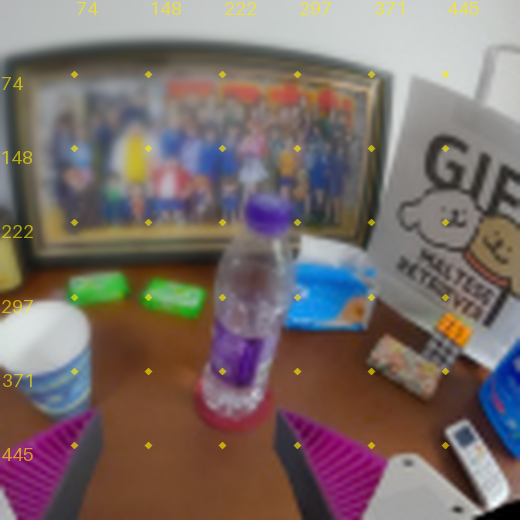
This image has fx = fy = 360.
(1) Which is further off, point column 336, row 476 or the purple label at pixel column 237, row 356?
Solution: purple label at pixel column 237, row 356
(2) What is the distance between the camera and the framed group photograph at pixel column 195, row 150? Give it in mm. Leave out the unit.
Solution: 511
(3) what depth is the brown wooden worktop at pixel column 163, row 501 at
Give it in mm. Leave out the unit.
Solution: 267
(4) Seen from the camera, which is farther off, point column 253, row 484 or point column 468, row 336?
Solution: point column 468, row 336
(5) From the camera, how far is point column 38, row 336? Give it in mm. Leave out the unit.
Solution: 301
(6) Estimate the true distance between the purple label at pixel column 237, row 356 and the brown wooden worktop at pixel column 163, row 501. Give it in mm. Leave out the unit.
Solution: 156
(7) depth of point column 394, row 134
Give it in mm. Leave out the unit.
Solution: 666
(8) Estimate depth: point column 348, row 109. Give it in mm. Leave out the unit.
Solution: 562
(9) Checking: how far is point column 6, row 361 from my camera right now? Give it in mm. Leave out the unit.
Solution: 253
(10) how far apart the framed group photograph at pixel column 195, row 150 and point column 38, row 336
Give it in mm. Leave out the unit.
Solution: 341
